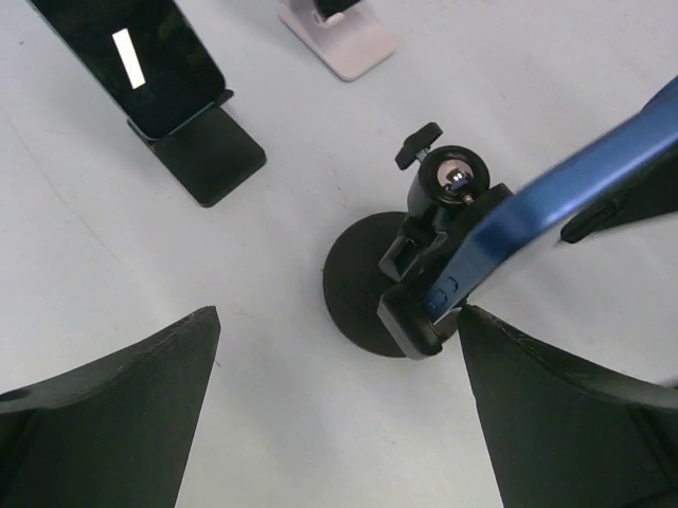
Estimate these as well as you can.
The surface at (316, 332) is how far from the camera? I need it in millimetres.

311mm.

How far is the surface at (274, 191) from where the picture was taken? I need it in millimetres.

344mm.

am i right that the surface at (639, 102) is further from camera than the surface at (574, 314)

Yes.

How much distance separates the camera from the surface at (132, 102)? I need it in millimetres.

269mm.

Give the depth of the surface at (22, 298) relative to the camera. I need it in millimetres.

316mm.

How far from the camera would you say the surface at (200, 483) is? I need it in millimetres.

280mm.

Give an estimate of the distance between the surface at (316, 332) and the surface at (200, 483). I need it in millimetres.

128mm.

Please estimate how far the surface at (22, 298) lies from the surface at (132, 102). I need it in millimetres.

179mm.

